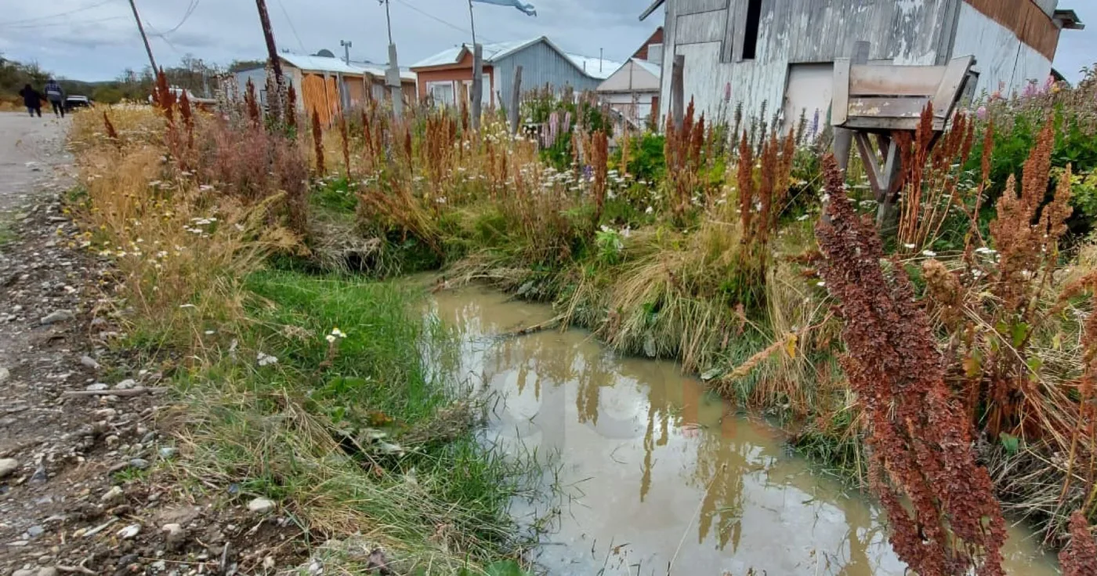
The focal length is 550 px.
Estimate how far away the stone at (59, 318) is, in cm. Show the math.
Edge pixels: (39, 320), (73, 313)
Physical span ≈ 16.6 cm
Span in the image = sqrt((73 - 39)^2 + (320 - 313)^2) = 35 px
Depth = focal length * physical span / span in the image = 550 * 16.6 / 35 = 260.9 cm
